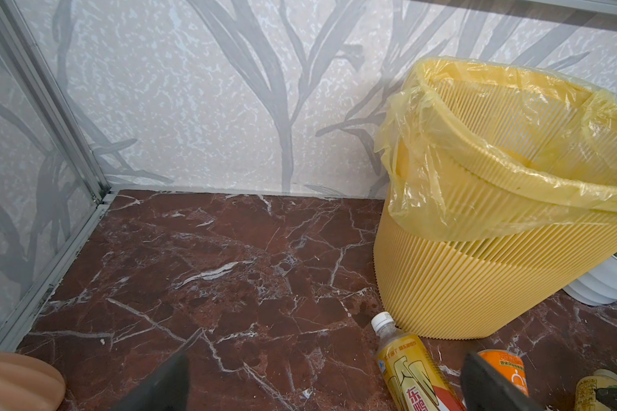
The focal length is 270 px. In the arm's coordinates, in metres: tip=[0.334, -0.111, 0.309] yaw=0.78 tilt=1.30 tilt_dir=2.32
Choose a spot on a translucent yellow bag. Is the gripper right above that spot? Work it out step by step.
Translucent yellow bag: at (422, 161)
Where the gripper would land: below the image
Offset right in the image ≈ 0.095 m
Offset up in the image ≈ 0.180 m
Image right, in the arm's axes = (cos(yaw), sin(yaw)) = (cos(0.78), sin(0.78)) = (0.711, 0.703)
Image up, in the arm's axes = (-sin(yaw), cos(yaw)) = (-0.703, 0.711)
Move = offset right × image right + offset up × image up = 0.095 × (0.711, 0.703) + 0.180 × (-0.703, 0.711) = (-0.059, 0.195) m
Target = tip + move = (0.334, -0.111) + (-0.059, 0.195) = (0.275, 0.084) m
Distance to move = √((-0.059)² + 0.195²) = 0.204 m
Lined up (within 0.02 m)? 0.204 ≥ 0.02, so no
